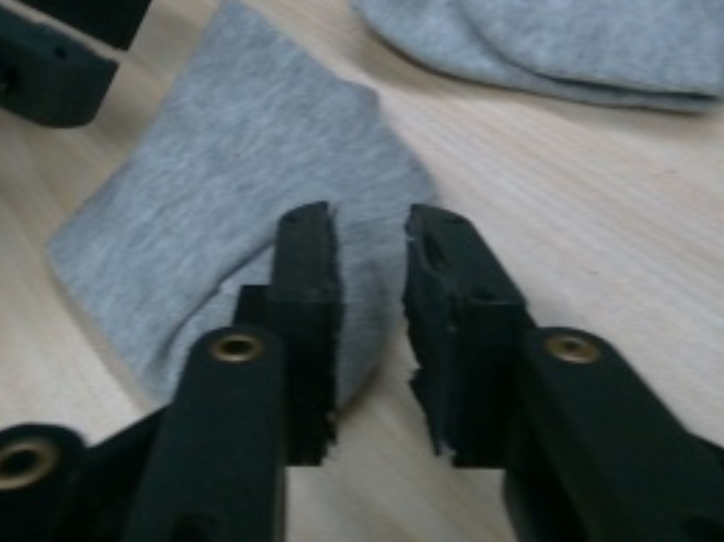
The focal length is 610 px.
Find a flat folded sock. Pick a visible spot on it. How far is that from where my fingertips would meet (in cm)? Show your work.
Where the fingertips would meet: pixel (365, 261), depth ≈ 11.2 cm
Flat folded sock: pixel (233, 174), depth ≈ 14.1 cm
Ahead = object depth - fingertip depth = 14.1 - 11.2 = 2.9 cm
Right of the fingertips ≈ -2.8 cm
Down from the fingertips ≈ -1.8 cm
Straight-line distance = sqrt(ahead^2 + right^2 + down^2) = sqrt(2.9^2 + (-2.8)^2 + (-1.8)^2) = 4.4 cm
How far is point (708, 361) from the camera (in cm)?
11.6
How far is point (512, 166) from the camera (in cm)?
14.4
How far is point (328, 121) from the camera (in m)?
0.133
